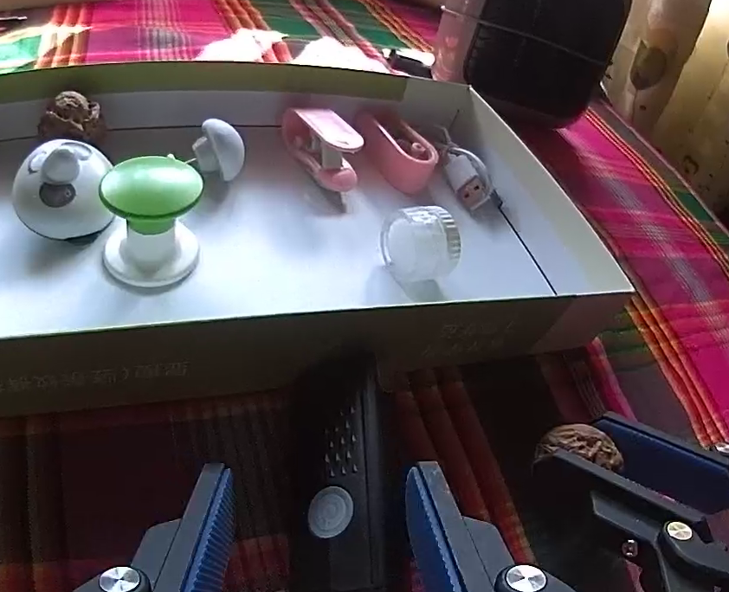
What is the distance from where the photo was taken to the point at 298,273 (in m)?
0.187

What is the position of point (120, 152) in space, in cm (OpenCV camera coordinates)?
(-10.2, -6.3, 20.5)

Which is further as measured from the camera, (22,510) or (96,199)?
(96,199)

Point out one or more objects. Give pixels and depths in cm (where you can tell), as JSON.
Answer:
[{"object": "green-topped stand", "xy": [150, 222], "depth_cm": 14.6}, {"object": "clear jar", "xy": [421, 247]}]

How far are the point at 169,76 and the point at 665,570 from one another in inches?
9.66

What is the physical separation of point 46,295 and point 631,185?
0.361 meters

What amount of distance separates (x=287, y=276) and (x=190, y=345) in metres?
0.067

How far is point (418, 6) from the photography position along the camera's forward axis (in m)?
0.485

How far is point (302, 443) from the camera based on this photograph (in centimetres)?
13.3

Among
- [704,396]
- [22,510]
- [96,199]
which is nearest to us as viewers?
[22,510]

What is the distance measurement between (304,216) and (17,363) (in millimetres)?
127

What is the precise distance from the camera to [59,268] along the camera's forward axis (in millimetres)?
158

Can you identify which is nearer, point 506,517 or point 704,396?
point 506,517

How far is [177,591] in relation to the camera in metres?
0.070

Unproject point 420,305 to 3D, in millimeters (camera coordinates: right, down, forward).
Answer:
(15, 3, 141)

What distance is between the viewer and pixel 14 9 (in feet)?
0.976

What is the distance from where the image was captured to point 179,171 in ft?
0.516

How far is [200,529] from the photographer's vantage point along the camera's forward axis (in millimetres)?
87
